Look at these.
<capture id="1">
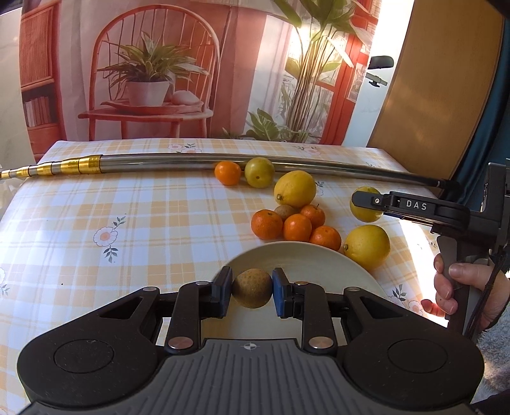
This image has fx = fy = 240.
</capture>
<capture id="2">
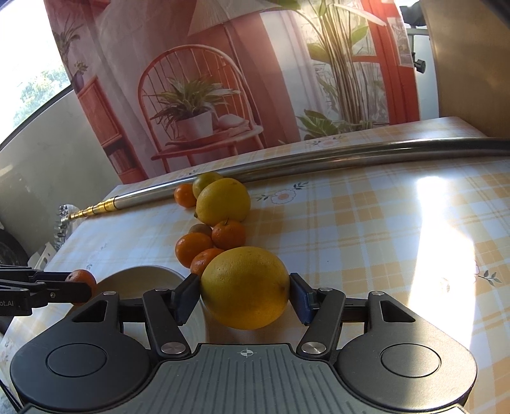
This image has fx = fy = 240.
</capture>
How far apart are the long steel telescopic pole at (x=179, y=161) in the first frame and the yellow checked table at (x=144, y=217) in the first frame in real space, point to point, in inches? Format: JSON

{"value_in": 4.5}

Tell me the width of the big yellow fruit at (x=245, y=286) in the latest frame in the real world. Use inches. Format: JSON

{"value_in": 1.9}

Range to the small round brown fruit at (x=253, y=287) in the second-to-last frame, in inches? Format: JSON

{"value_in": 5.1}

